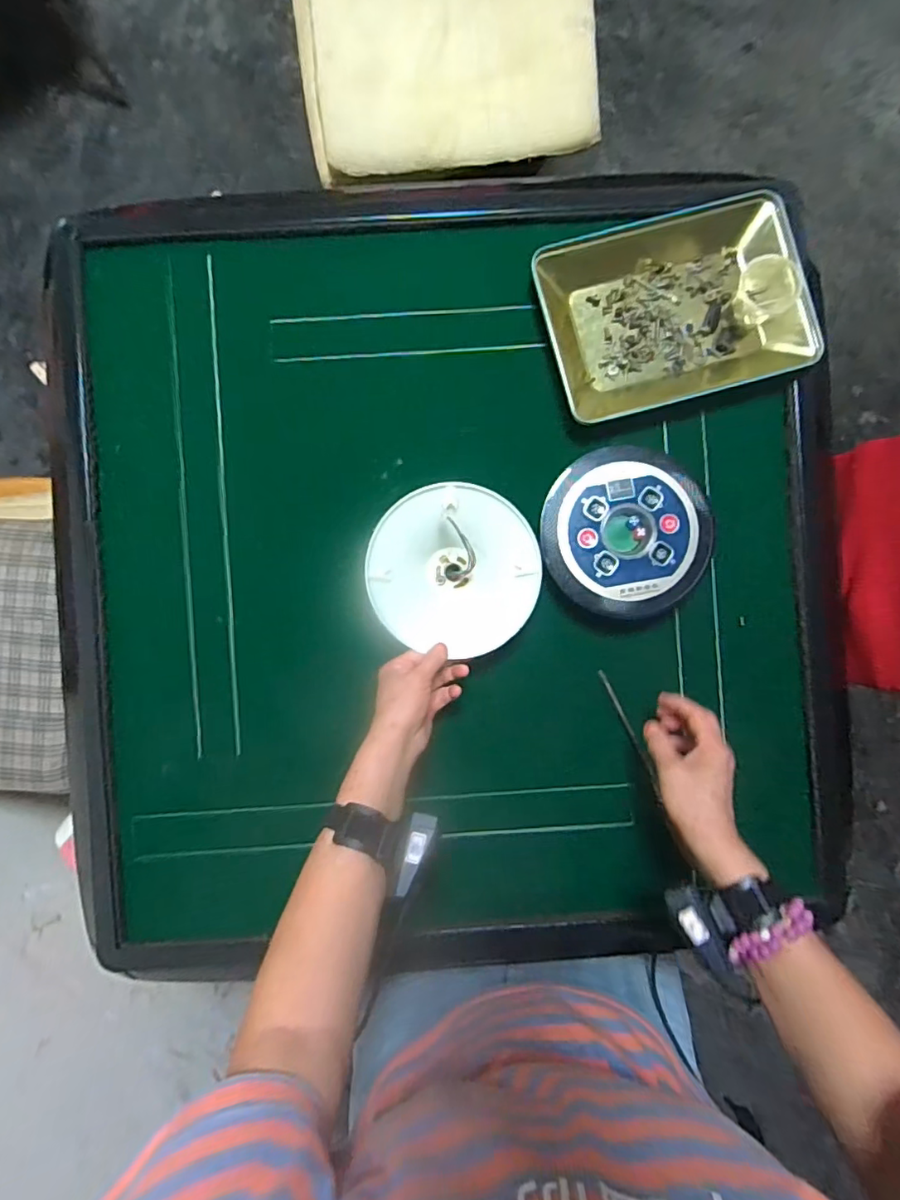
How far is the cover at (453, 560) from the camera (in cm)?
61.0
